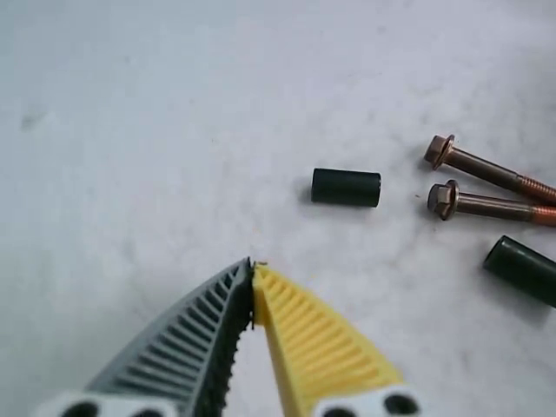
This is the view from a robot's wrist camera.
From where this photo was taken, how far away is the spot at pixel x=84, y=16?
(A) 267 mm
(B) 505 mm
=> A
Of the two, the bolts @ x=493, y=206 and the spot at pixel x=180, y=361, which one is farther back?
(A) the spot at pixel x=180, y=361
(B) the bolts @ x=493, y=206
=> B
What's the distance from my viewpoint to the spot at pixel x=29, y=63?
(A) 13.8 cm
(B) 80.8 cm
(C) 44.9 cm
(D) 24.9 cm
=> D
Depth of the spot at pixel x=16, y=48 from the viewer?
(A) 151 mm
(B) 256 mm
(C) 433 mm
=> B
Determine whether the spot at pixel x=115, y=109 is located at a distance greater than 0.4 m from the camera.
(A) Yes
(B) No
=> B
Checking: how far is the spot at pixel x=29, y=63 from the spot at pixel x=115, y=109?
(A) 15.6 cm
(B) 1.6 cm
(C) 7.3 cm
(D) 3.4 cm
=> C
